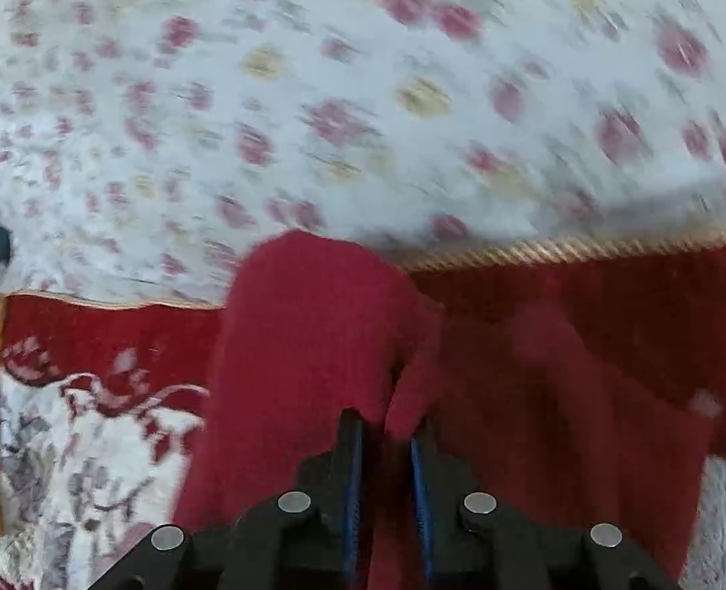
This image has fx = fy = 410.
Where in the image do you see the floral sheet, and how far from the camera (in centimetres)?
(386,52), 19.3 centimeters
I'm checking: point (697,128) further than 30 centimeters from the camera? (yes/no)
no
